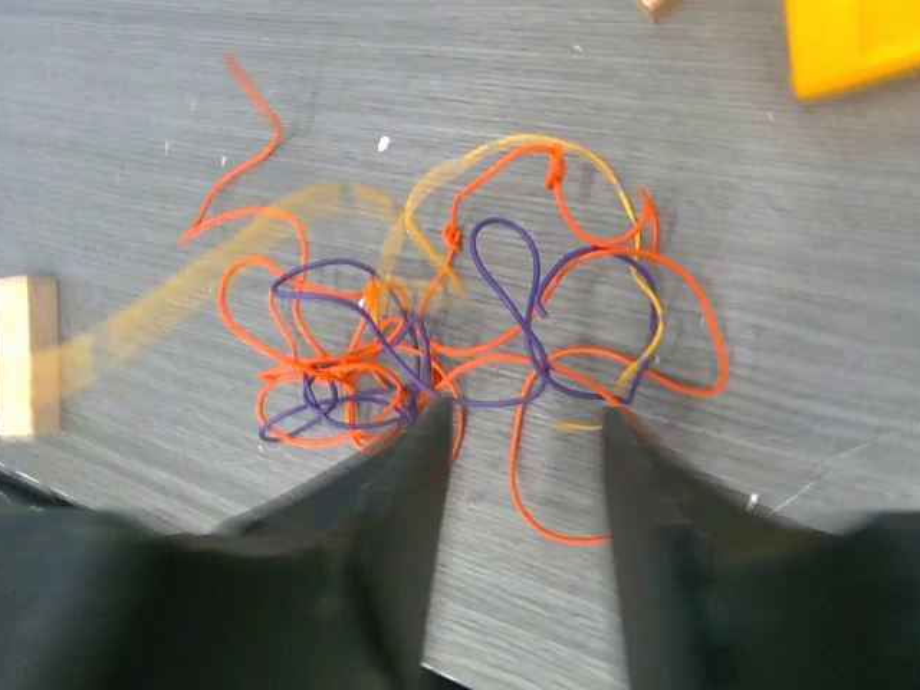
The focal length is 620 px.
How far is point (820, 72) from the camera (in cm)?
15.9
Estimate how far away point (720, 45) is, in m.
0.200
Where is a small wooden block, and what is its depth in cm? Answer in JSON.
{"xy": [23, 293], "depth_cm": 29.0}
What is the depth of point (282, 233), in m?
0.257
